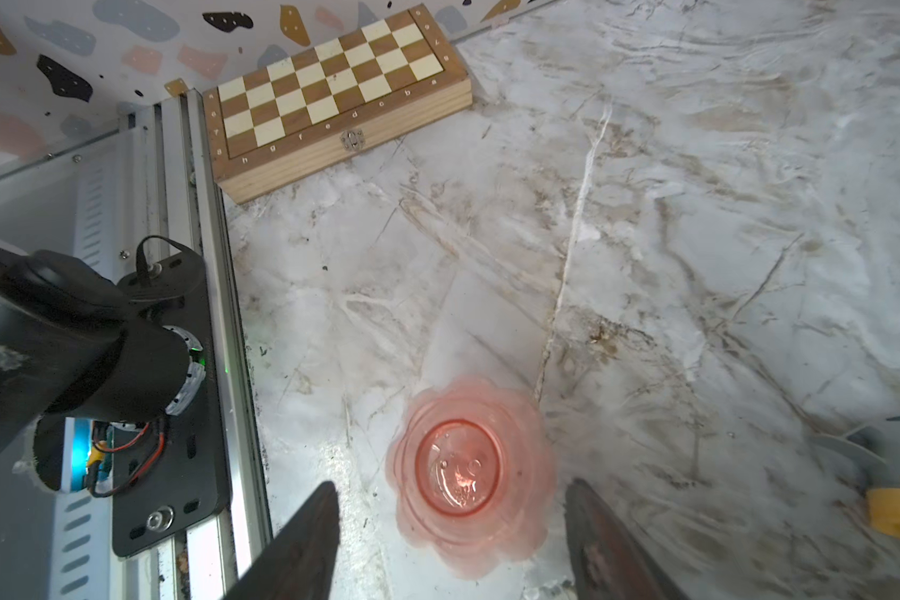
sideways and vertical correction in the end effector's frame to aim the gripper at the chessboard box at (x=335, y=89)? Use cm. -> You'd move 11.3 cm to the left and 10.0 cm up.
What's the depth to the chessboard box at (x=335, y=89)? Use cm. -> About 33.4 cm.
